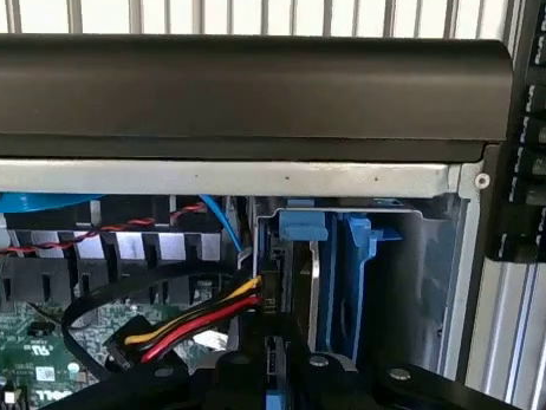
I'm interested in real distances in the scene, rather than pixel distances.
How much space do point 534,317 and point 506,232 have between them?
9.6 centimetres

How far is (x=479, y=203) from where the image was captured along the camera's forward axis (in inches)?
6.13

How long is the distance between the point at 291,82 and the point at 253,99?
0.041 ft

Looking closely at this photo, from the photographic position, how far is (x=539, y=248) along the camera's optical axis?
0.316 meters

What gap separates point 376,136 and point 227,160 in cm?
4.6

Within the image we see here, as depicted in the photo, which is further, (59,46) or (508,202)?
(508,202)

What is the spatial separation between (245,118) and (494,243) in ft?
0.807

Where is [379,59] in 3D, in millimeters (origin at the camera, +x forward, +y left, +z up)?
(144, -32, 44)

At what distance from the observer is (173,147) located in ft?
0.467

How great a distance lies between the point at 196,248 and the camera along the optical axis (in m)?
0.231

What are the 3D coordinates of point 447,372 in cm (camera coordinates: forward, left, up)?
(17.4, -6.3, -6.1)

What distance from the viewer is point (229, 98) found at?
139 millimetres

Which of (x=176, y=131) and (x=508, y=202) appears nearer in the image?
(x=176, y=131)

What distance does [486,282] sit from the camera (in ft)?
1.166

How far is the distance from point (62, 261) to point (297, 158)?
0.146m

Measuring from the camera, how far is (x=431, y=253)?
0.196m

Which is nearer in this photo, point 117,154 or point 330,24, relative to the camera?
point 117,154

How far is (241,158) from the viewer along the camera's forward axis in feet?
0.476

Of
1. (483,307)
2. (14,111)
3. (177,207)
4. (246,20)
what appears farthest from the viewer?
(483,307)

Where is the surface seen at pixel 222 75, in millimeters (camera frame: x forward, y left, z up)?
(138, 15, 39)

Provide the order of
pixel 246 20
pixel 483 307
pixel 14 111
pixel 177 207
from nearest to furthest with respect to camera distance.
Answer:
pixel 14 111 → pixel 177 207 → pixel 246 20 → pixel 483 307

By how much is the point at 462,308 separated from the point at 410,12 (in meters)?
0.214

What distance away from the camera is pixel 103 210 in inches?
8.20
